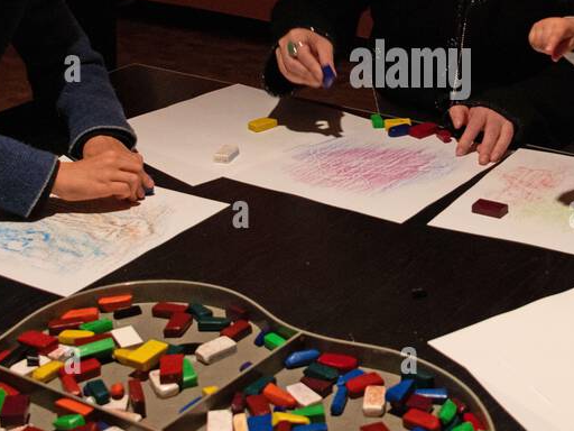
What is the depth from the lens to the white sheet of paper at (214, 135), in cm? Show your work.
Opposite edges: (143, 159), (286, 111)
Physical size across the line of sight ≈ 25.3 cm
Size in the image = sqrt((286 - 143)^2 + (159 - 111)^2) = 151 px
Focal length ≈ 1120 px
Depth = focal length * physical size / size in the image = 1120 * 25.3 / 151 = 187.7 cm
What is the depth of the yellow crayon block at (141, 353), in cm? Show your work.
Opposite edges: (115, 361), (169, 346)
Physical size across the line of sight ≈ 6.1 cm
Size in the image = sqrt((169 - 115)^2 + (361 - 346)^2) = 56 px
Depth = focal length * physical size / size in the image = 1120 * 6.1 / 56 = 122.0 cm
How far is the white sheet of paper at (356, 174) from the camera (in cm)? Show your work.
Opposite edges: (230, 178), (482, 170)
Physical size across the line of sight ≈ 38.4 cm
Size in the image = sqrt((482 - 230)^2 + (178 - 170)^2) = 252 px
Depth = focal length * physical size / size in the image = 1120 * 38.4 / 252 = 170.7 cm
